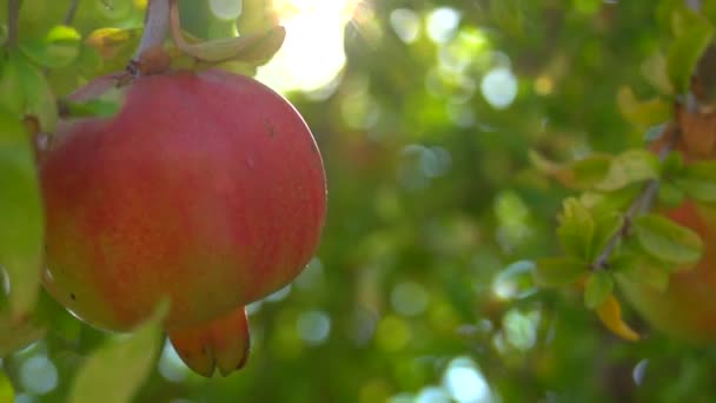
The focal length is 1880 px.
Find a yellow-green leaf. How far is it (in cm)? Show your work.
Pixel: (668, 239)
Endpoints: (634, 223), (700, 255)
Size in the image = √((700 - 634)² + (255 - 223)²) = 73 px
Actual size ≈ 2.7 cm
Distance from the camera = focal length · actual size / size in the image = 1880 · 2.7 / 73 = 69.5 cm
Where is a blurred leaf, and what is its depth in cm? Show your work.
Pixel: (238, 47)
Endpoints: (179, 48), (283, 43)
Size in the image = √((283 - 179)² + (48 - 43)²) = 104 px
Actual size ≈ 3.4 cm
Distance from the camera = focal length · actual size / size in the image = 1880 · 3.4 / 104 = 61.5 cm
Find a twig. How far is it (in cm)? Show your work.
Pixel: (638, 200)
Endpoints: (597, 270), (677, 127)
Size in the image = √((677 - 597)² + (270 - 127)²) = 164 px
Actual size ≈ 6.2 cm
Distance from the camera = focal length · actual size / size in the image = 1880 · 6.2 / 164 = 71.1 cm
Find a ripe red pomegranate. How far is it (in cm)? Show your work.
Pixel: (181, 209)
Endpoints: (68, 308), (294, 110)
Size in the image = √((294 - 68)² + (308 - 110)²) = 300 px
Actual size ≈ 9.1 cm
Distance from the camera = focal length · actual size / size in the image = 1880 · 9.1 / 300 = 57.0 cm
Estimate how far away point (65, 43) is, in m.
0.609
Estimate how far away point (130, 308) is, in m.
0.575
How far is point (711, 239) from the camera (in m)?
0.762
